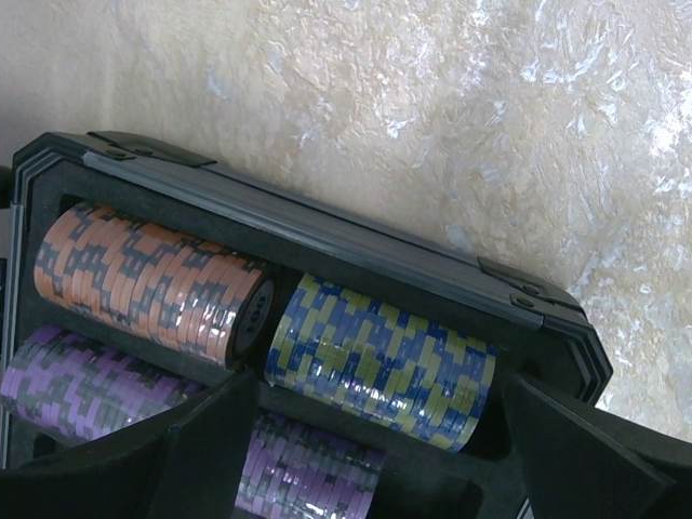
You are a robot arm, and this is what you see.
Prompt: From the camera, how far is point (585, 361)? I need it in mm. Just the number.
Response: 140

Prompt: Give me the range from the camera to point (151, 212). I need it in mm. Just the number.
Response: 162

Prompt: Tell me the distance from the camera to point (82, 136). I need it in mm. Just the number.
Response: 171

